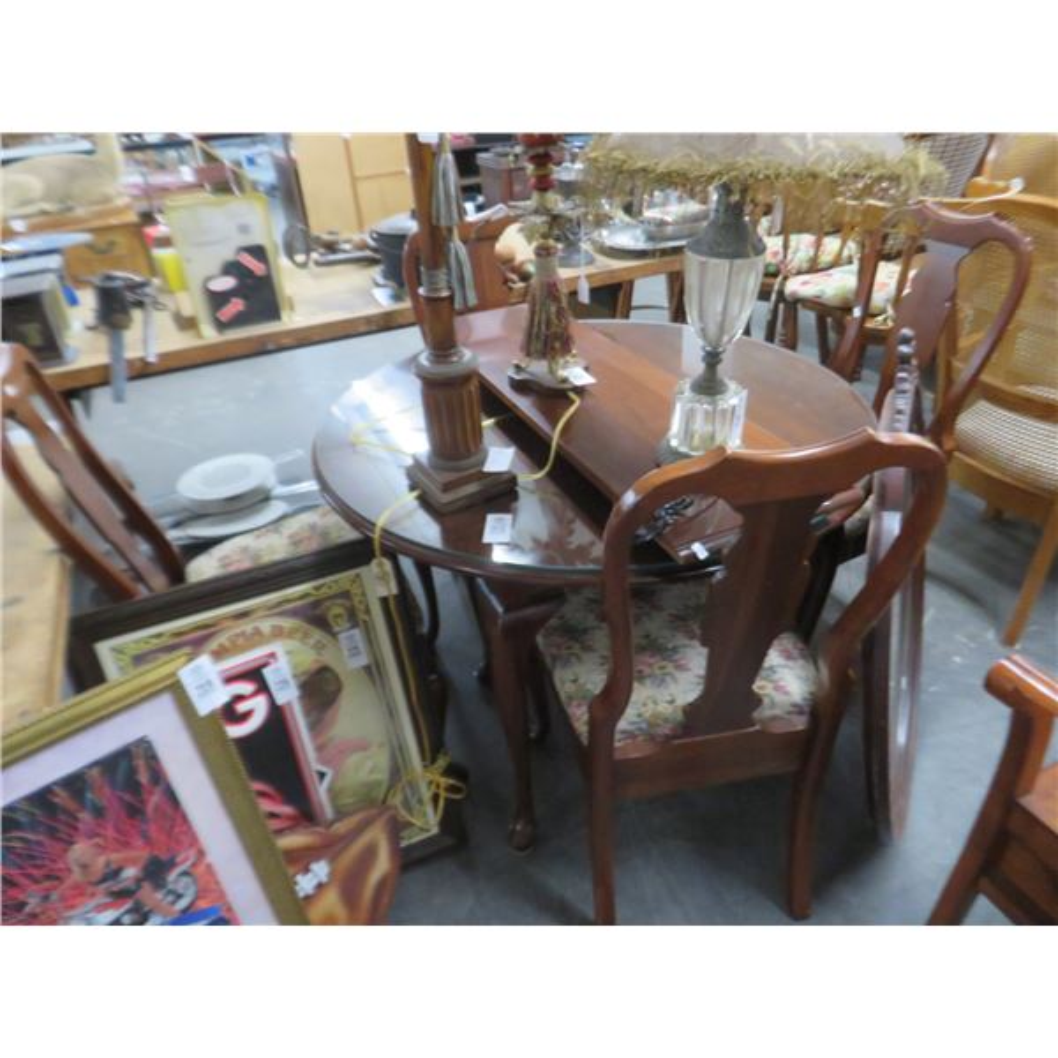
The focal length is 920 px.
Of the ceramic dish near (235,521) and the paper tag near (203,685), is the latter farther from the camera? no
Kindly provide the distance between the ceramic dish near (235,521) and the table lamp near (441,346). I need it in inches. 32.3
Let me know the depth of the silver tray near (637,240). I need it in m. 2.435
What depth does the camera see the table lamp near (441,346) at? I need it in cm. 131.0
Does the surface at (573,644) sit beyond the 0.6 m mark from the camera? yes
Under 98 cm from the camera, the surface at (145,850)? no
